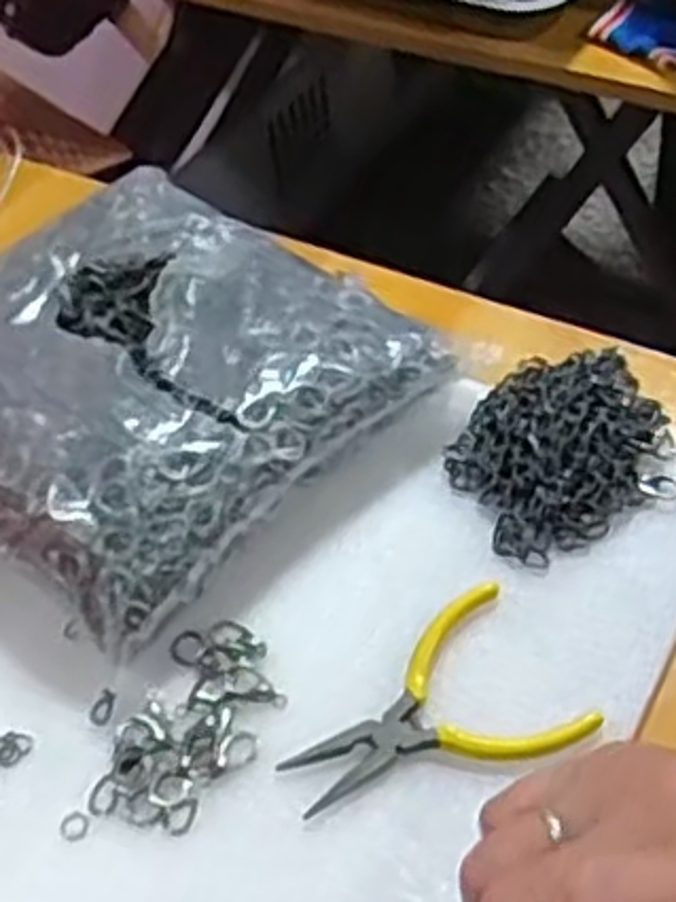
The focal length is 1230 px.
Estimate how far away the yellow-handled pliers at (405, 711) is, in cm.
49.8
